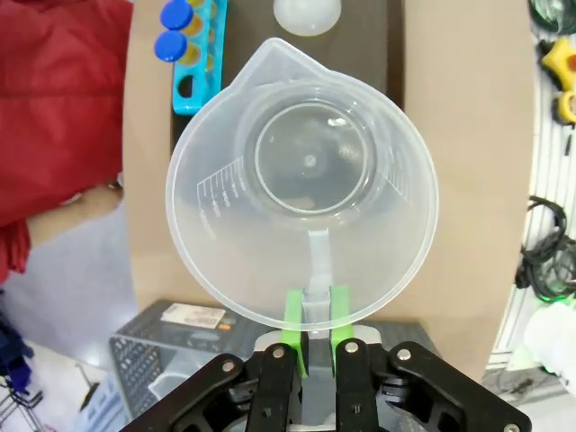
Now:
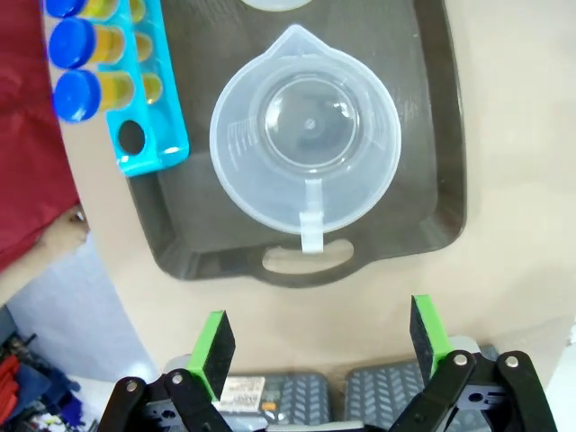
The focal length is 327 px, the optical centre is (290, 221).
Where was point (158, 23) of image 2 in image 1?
[221, 24]
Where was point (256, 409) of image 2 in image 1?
[213, 328]
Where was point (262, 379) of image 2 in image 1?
[222, 311]
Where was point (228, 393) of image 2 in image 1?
[192, 314]
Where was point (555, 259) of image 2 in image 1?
[482, 258]
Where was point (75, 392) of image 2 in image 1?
[27, 358]
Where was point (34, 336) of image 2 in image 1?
[2, 292]
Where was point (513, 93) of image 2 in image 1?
[452, 117]
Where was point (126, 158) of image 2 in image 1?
[179, 99]
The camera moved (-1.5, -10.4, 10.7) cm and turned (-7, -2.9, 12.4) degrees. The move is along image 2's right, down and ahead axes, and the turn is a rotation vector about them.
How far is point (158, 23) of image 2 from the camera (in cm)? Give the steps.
In image 1: (221, 24)
Lens distortion: too large to triangulate
Depth by eye ~ 22.8 cm
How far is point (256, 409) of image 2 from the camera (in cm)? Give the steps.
In image 1: (213, 328)
Lens distortion: too large to triangulate
Depth by eye ~ 32.1 cm
